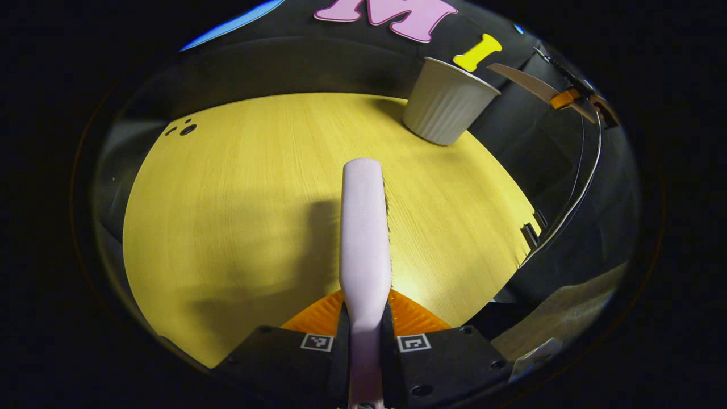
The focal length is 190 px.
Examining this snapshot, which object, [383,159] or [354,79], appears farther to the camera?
[354,79]

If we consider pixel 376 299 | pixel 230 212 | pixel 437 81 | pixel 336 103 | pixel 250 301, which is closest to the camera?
pixel 376 299

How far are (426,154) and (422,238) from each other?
0.733 ft

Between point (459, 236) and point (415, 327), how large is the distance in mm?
225

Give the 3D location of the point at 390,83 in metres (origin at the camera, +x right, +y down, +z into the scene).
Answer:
(0.093, -0.470, 0.466)

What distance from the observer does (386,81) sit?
451 millimetres

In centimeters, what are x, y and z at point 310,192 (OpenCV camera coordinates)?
(-7.2, -2.4, 24.4)

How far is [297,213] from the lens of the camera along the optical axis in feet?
0.735

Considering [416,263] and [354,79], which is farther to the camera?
[354,79]

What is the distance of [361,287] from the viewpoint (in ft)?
0.340

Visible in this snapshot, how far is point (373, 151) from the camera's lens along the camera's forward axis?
12.68 inches

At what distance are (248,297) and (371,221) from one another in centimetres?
17.1

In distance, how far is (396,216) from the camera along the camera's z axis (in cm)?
25.9

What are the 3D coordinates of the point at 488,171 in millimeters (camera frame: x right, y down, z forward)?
(367, -122, 426)

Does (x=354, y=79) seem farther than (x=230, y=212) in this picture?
Yes

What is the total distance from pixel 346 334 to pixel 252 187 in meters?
0.237

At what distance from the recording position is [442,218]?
0.913ft

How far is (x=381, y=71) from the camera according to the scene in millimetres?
396

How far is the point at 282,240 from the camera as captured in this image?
0.200 meters

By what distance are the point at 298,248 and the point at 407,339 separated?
0.547 ft

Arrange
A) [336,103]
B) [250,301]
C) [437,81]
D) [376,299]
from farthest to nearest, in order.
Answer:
1. [336,103]
2. [437,81]
3. [250,301]
4. [376,299]

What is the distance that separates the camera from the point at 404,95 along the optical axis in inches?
21.20

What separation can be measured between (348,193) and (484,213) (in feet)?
1.045
